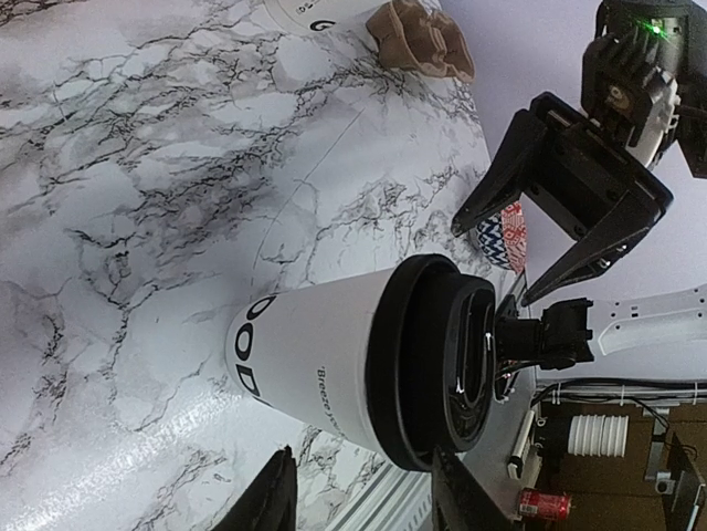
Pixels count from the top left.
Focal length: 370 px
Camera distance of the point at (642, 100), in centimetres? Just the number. 10.4
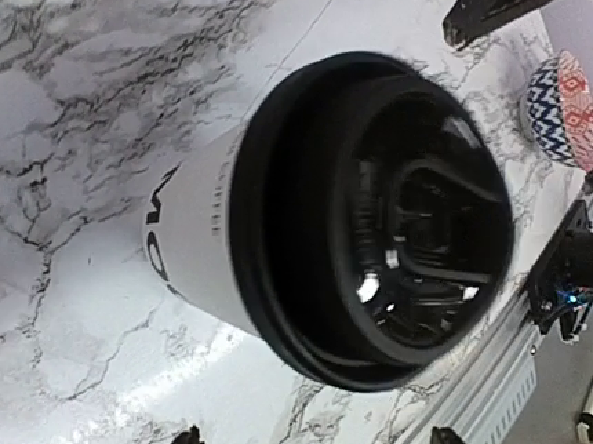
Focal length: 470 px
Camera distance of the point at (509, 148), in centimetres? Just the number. 38.8
